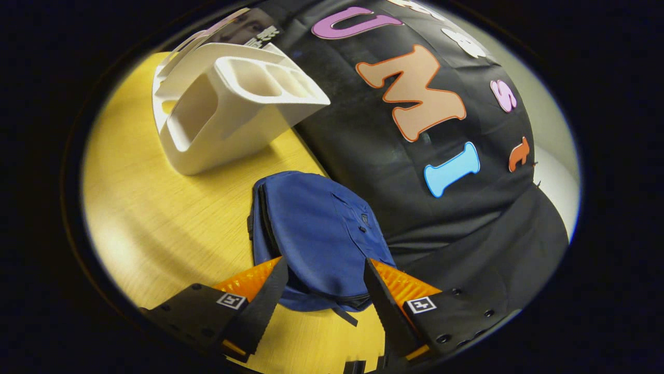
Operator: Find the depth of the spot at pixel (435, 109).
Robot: About 0.446 metres
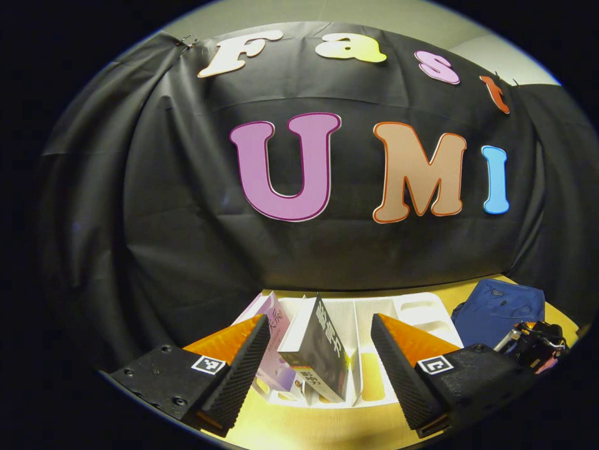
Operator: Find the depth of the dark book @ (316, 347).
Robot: About 0.232 metres
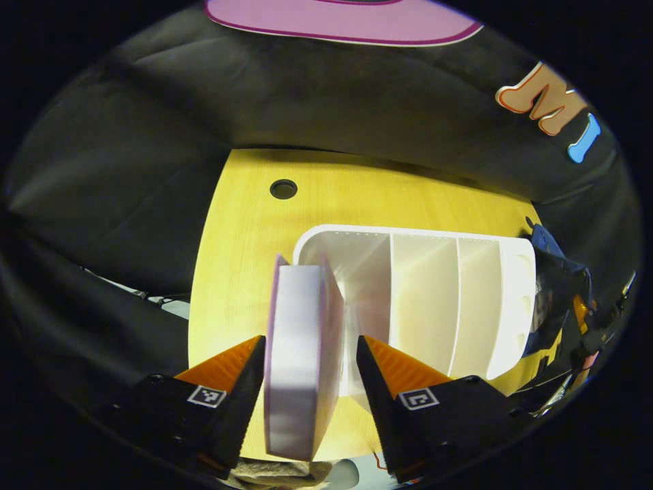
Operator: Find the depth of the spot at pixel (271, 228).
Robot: About 0.390 metres
